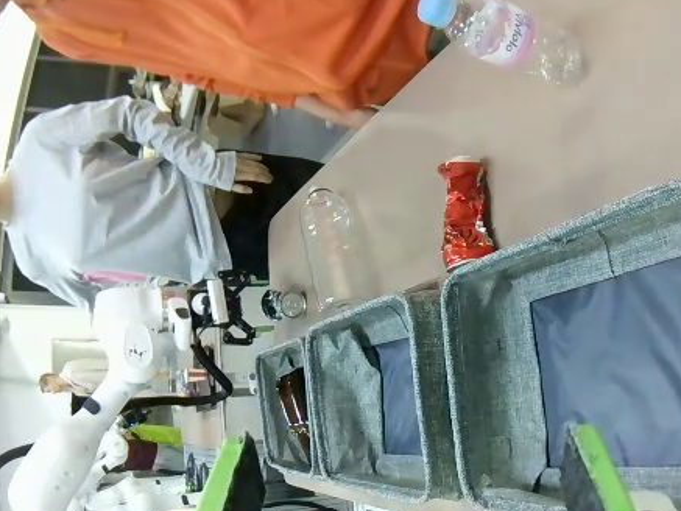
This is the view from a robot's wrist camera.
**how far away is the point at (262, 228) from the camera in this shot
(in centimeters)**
133.3 cm

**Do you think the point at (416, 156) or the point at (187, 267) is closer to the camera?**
The point at (416, 156)

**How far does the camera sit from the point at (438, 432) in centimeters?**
52.8 cm

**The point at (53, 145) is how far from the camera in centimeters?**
108.9 cm

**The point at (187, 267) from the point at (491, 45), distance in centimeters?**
97.0 cm

